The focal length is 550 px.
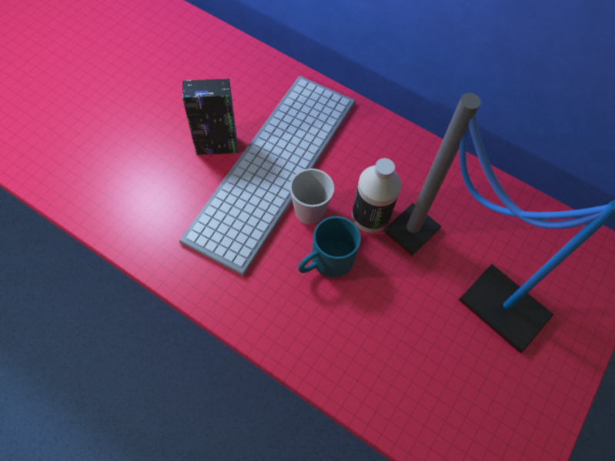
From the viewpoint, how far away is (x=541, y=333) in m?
0.912

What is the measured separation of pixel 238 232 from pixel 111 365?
2.480 feet

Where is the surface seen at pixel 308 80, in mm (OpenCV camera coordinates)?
(2, -307, 1124)

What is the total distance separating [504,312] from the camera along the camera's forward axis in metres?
0.911

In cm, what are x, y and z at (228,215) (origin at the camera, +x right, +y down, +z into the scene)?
(-14.0, -2.6, 97.1)

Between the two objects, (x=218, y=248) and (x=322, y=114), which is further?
(x=322, y=114)

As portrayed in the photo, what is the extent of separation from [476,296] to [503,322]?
0.194 feet

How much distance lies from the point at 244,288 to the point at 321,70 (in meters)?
0.726

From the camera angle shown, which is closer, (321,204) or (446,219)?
(321,204)

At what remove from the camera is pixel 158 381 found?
1.469m

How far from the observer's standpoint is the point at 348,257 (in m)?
0.879

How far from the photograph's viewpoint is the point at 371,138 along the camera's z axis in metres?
1.080

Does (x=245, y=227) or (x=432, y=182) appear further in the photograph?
(x=245, y=227)

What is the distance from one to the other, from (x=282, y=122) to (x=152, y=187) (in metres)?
0.276

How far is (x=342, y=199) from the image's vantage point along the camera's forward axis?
3.330 feet

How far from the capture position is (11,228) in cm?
165.6

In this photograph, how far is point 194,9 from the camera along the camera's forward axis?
4.015ft
